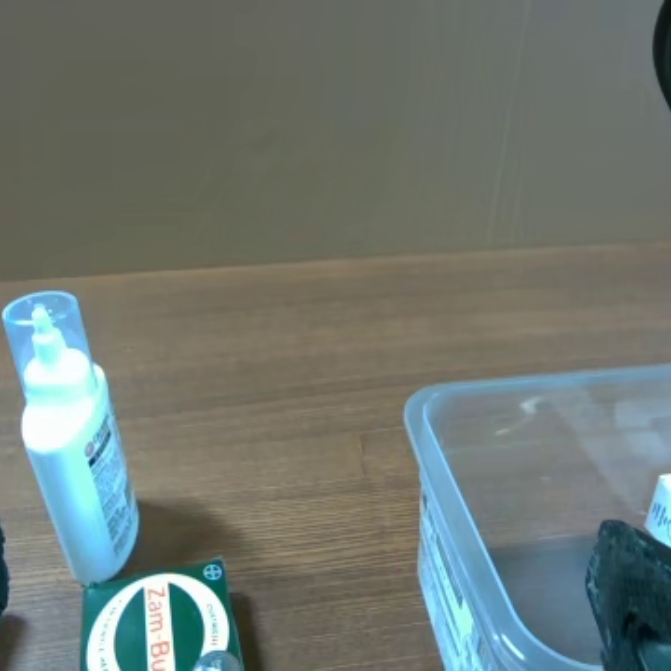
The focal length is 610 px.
Tool tip moves 400 mm along its heading. Still short of the container seen at (x=547, y=448) afterwards? True or false? Answer: false
how much do we shift the wrist sideways to center the fingers on the small green-labelled box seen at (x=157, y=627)
In millimetres, please. Answer: left by 58 mm
What depth would a depth sensor at the camera report for the small green-labelled box? In millimetres, please. Answer: 241 mm
left or right for the container seen at (x=547, y=448) Answer: right
